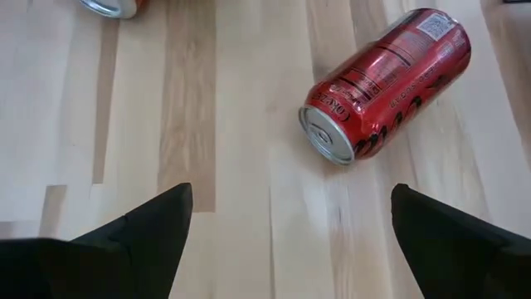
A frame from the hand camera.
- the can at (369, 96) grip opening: 2 inches
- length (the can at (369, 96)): 5 inches
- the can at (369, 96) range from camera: 7 inches
